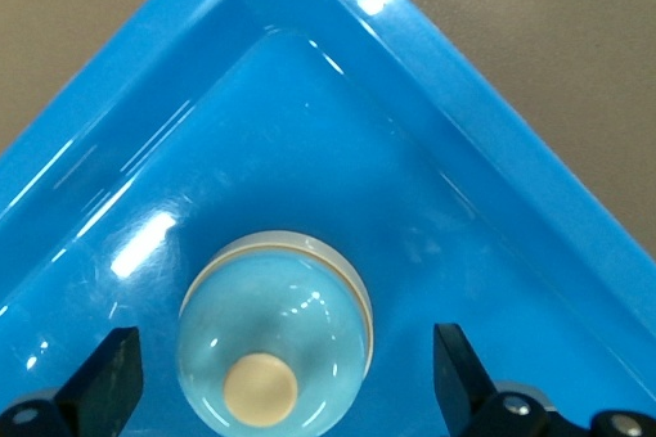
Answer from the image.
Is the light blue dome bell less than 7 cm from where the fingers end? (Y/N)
Y
